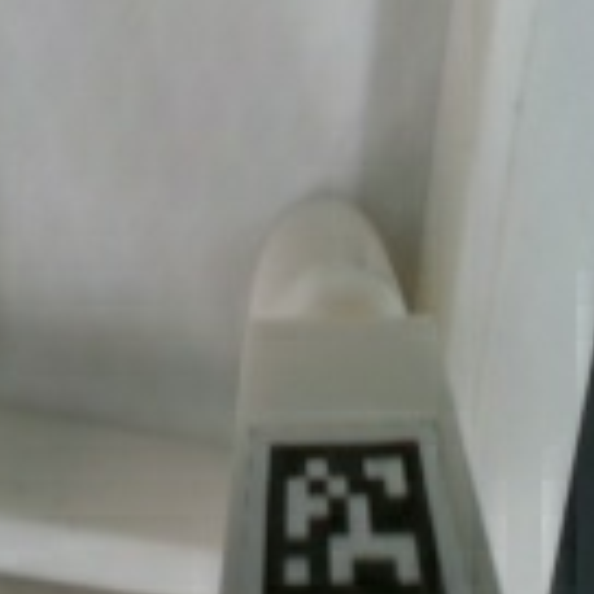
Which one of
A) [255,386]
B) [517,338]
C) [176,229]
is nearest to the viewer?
[255,386]

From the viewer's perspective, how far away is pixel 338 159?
0.489ft

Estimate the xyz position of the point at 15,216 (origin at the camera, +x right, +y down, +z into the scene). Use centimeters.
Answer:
(-6.0, -1.0, 14.7)

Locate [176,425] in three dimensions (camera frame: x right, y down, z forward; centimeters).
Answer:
(-2.8, 1.7, 15.8)

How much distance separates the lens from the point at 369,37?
0.476 ft

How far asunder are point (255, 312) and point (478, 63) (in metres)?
0.052

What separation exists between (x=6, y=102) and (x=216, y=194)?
44 millimetres

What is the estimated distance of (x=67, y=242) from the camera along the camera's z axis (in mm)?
149

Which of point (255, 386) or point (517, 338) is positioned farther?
point (517, 338)

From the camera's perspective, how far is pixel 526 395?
131mm

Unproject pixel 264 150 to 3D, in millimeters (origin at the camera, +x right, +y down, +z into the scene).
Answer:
(-7, -18, 148)

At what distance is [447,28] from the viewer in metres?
0.145

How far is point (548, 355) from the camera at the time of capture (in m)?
0.130

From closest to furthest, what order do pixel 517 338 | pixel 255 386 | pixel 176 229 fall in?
pixel 255 386 → pixel 517 338 → pixel 176 229

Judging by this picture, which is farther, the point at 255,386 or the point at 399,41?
the point at 399,41

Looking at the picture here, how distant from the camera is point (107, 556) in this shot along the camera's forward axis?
137 mm

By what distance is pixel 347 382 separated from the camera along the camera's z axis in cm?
9.5

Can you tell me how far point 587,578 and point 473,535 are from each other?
11.2cm

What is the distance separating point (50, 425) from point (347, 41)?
0.081 meters

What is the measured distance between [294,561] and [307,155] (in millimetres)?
81

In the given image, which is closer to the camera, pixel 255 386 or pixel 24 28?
pixel 255 386

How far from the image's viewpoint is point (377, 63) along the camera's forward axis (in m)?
0.146
